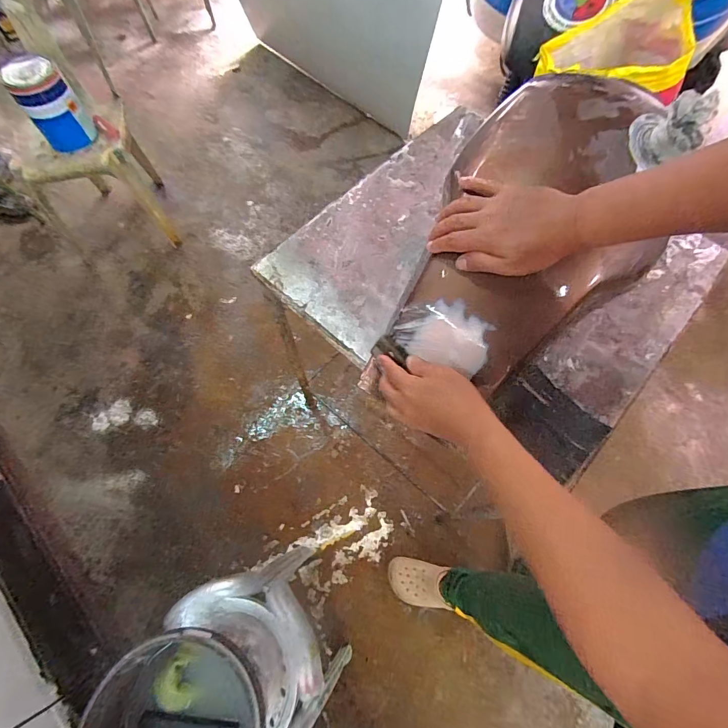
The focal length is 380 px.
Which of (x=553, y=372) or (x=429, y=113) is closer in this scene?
(x=553, y=372)

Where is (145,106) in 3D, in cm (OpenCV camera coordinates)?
(-103.8, -122.1, 181.7)

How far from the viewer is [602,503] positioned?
3.862 feet

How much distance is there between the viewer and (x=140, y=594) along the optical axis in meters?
1.051

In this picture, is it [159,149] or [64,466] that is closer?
[64,466]

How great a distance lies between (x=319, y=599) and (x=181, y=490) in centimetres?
54.3

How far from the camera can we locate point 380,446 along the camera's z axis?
4.033 ft

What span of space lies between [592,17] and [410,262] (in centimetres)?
108.7

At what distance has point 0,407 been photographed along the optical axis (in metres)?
1.322

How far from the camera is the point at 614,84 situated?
0.490m

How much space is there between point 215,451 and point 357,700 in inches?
31.45

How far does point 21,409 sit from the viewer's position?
1.315 m

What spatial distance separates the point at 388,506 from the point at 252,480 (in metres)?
0.437

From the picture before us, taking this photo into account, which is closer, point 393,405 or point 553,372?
point 393,405

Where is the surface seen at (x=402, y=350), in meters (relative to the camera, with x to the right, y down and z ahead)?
(0.051, -0.017, 0.508)

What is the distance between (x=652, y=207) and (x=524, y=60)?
1097mm

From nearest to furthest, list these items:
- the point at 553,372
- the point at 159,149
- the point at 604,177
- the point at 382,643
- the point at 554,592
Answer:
1. the point at 554,592
2. the point at 604,177
3. the point at 553,372
4. the point at 382,643
5. the point at 159,149

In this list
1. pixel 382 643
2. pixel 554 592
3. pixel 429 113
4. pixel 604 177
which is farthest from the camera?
pixel 429 113

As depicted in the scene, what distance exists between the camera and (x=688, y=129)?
422mm

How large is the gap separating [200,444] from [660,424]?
1.552 metres

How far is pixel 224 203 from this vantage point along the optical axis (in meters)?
1.657

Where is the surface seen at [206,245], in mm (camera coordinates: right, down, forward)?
(-636, -477, 1534)

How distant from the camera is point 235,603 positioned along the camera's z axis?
2.329ft
